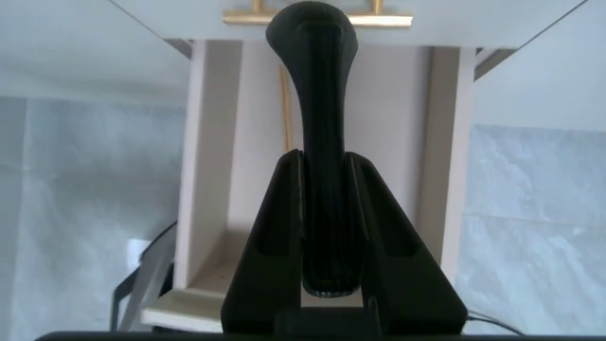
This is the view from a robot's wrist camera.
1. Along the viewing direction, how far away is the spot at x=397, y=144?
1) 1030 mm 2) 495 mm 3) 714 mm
2
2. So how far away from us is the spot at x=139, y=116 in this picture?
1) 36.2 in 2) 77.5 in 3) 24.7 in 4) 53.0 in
1
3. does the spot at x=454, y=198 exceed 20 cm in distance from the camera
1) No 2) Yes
2
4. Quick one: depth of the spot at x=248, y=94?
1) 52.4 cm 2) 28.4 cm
1
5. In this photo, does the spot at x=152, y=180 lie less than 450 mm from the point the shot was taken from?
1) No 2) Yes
1
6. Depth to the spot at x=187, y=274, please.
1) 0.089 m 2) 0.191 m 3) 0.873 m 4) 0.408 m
4
